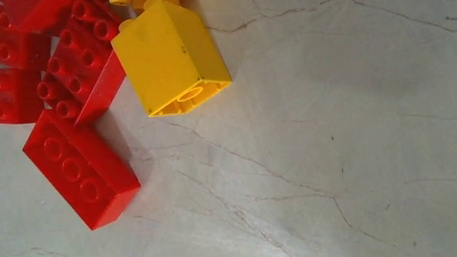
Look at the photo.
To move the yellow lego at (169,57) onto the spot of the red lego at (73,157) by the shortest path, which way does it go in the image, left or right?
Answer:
Left.
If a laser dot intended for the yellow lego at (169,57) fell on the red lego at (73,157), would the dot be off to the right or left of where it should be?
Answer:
Left.
